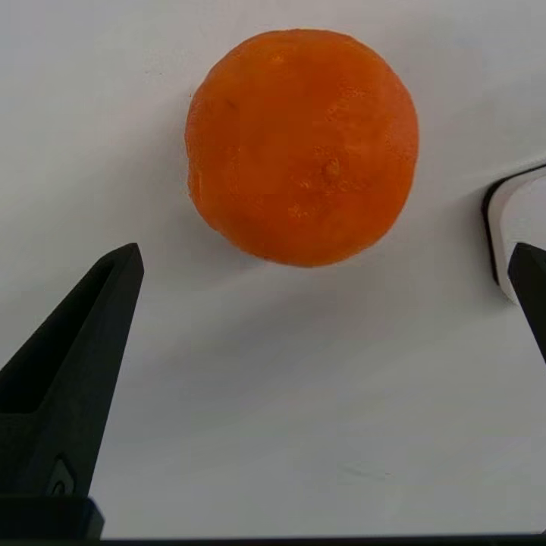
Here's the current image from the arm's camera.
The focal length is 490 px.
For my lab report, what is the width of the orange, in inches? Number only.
2.6

